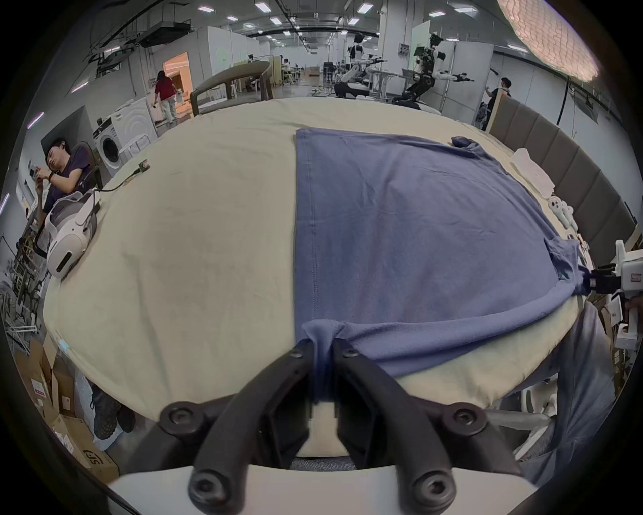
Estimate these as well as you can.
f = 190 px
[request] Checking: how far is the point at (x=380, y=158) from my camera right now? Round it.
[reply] 30 centimeters
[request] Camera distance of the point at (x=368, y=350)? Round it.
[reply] 12 centimeters
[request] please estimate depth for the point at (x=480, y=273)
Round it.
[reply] 18 centimeters
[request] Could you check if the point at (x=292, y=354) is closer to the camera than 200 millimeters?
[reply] yes
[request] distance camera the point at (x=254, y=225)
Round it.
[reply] 20 centimeters
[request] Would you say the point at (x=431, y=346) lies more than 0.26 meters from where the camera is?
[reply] no
